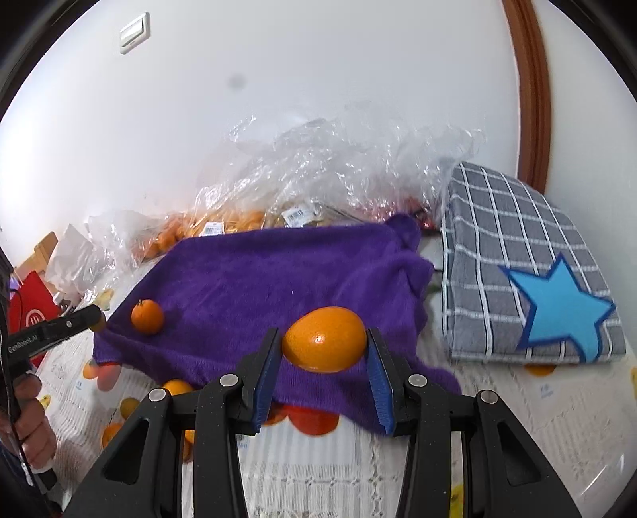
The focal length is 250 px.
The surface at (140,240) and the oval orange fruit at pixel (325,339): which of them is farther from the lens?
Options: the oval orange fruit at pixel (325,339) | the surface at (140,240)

the surface at (140,240)

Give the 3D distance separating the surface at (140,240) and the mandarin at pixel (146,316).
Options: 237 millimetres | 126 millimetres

237 millimetres

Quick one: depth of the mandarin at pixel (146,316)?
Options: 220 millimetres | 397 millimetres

220 millimetres

